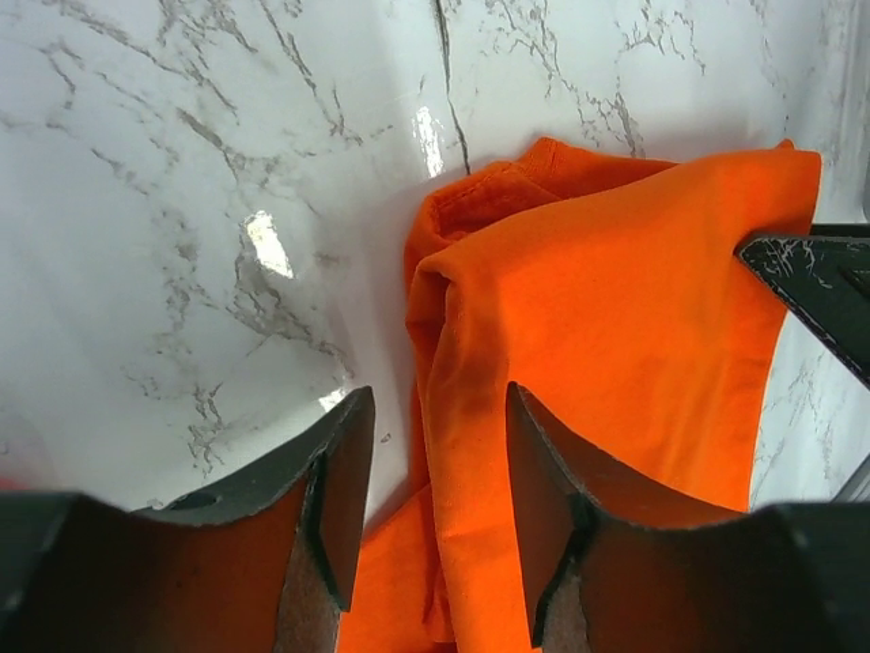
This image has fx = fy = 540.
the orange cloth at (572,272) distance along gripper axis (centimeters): 4
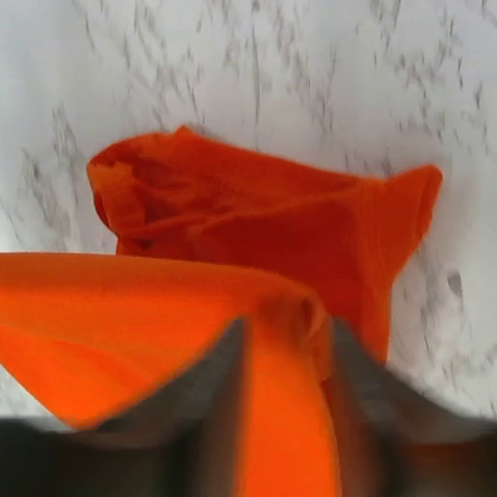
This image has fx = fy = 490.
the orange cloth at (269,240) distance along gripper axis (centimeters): 10
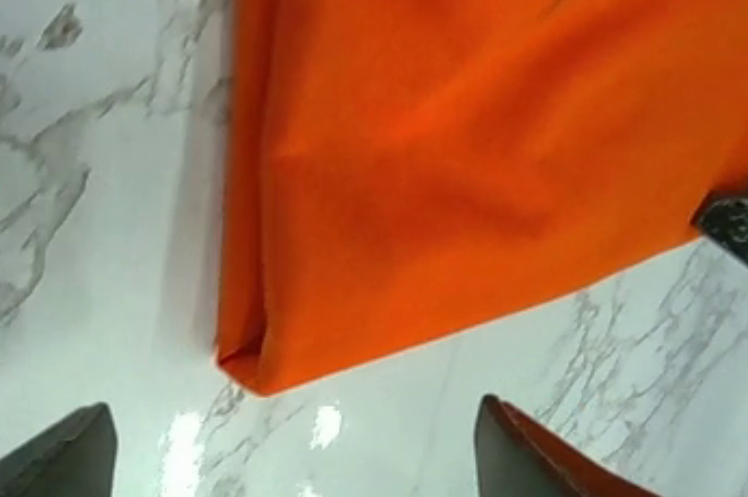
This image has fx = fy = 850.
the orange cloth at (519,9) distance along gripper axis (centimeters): 7
